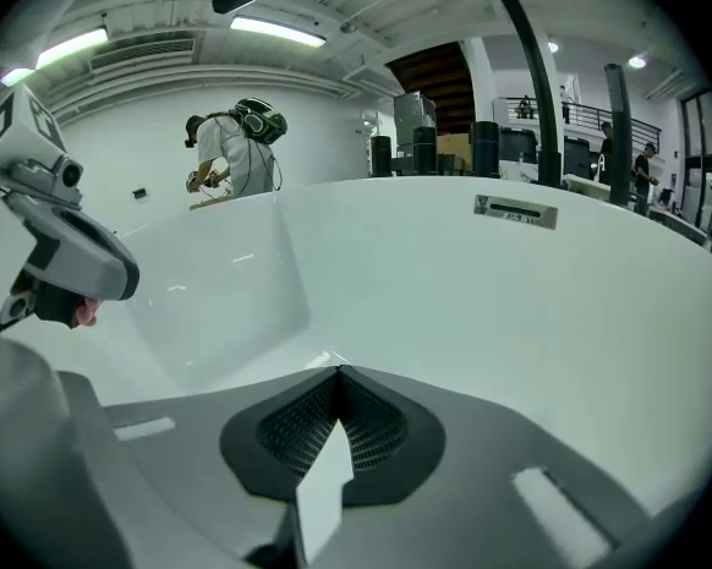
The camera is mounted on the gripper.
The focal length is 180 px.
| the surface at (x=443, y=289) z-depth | 28.8 centimeters. |
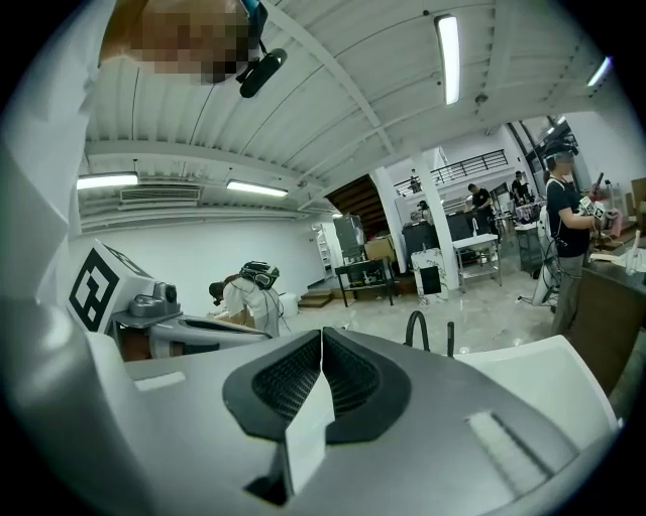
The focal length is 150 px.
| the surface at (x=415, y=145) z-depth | 226.1 centimeters. |
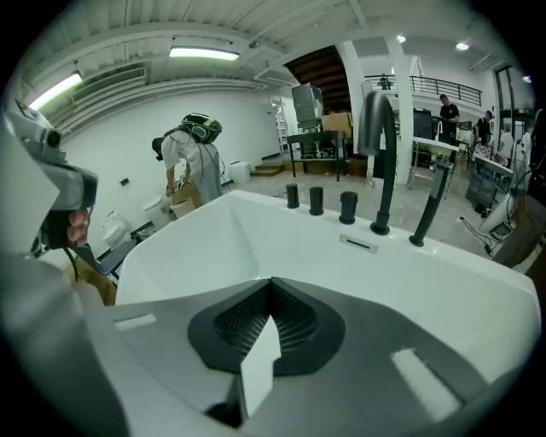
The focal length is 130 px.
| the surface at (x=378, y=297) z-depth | 29.7 centimeters. |
